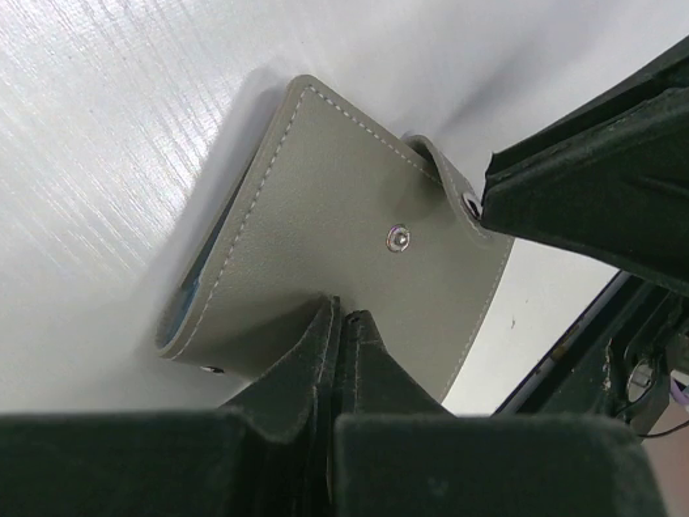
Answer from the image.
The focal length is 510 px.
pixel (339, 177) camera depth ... 136 millimetres
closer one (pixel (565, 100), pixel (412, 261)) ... pixel (412, 261)
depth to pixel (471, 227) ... 138 millimetres
